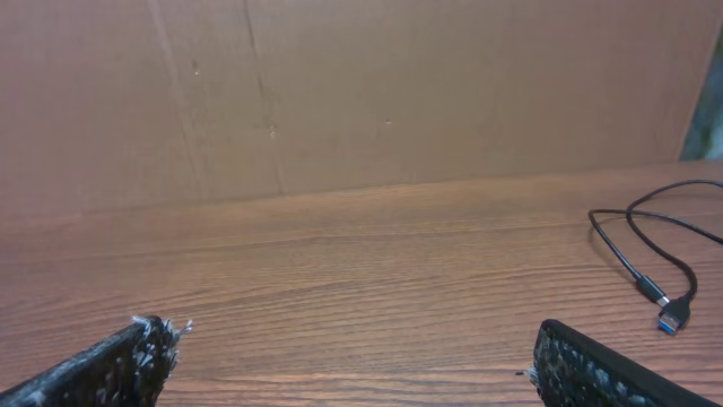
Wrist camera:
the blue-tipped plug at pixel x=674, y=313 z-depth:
304 millimeters
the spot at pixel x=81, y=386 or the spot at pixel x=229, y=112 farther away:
the spot at pixel x=229, y=112
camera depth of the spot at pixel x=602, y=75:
546 millimeters
